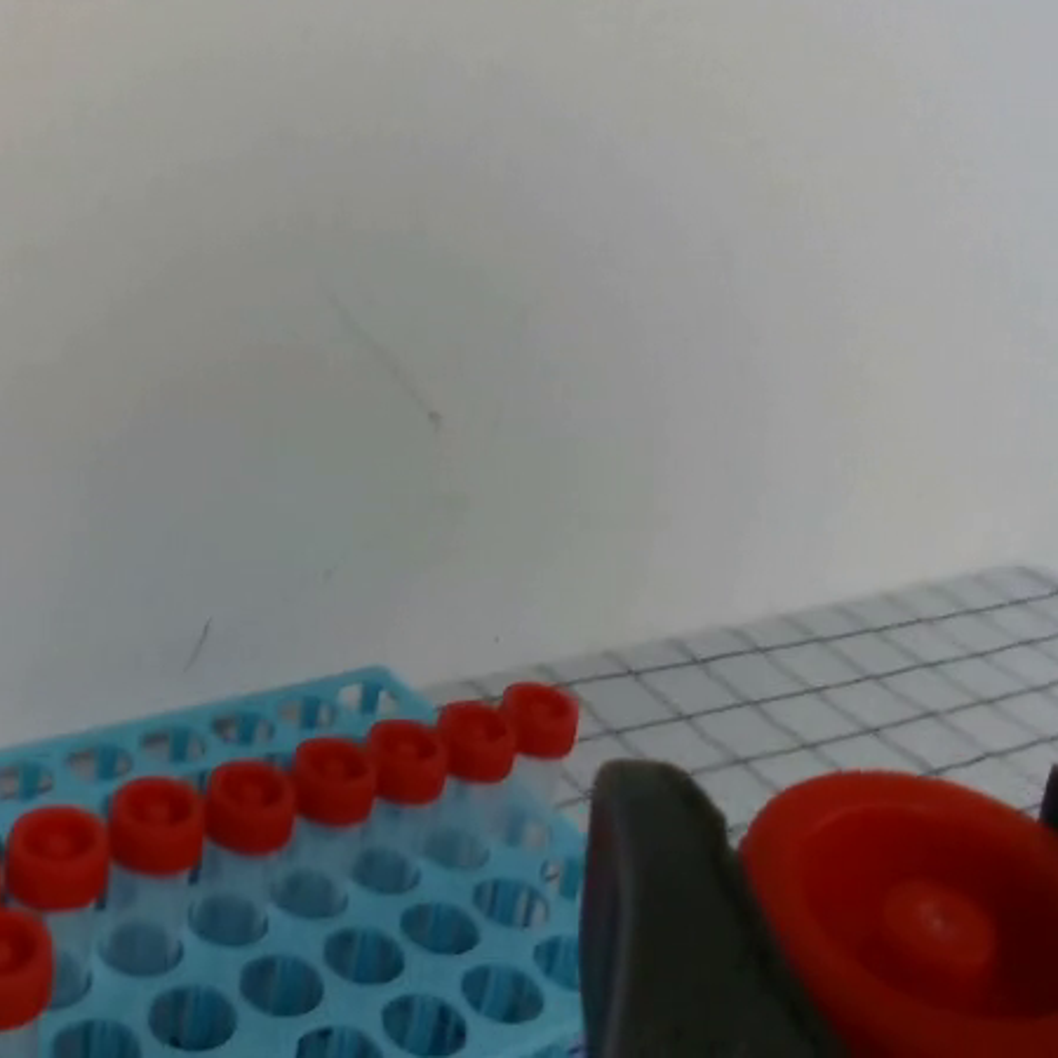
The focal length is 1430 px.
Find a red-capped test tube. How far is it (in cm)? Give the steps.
Position in the image: (57, 845)
Endpoints: (57, 807), (57, 1007)
Size in pixels = 1007 − 807 = 200 px
True size ≈ 5.5 cm
Distance from the camera = focal length × true size ÷ size in pixels = 1430 × 5.5 ÷ 200 = 39.3 cm
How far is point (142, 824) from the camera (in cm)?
41.6
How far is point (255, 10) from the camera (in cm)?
50.3
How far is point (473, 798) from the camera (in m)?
0.503
